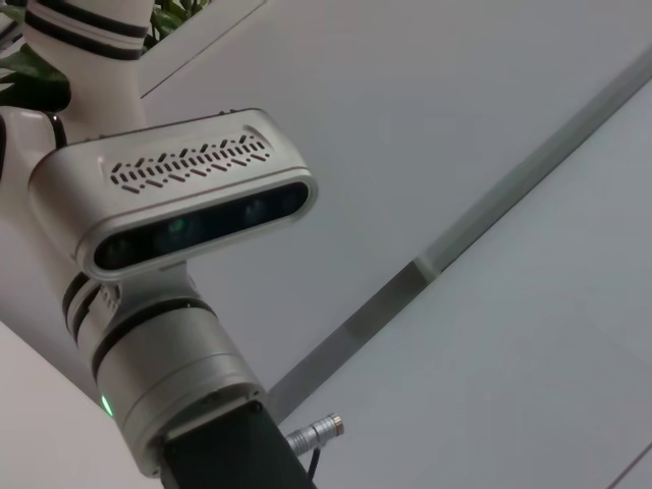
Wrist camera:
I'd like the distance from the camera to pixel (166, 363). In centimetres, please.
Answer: about 19.5cm
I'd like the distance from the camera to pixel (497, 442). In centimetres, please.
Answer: about 59.6cm
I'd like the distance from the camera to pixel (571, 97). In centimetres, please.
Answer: about 84.8cm
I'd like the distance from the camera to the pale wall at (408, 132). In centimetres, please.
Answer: about 73.8cm
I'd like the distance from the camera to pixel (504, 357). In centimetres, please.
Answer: about 67.2cm
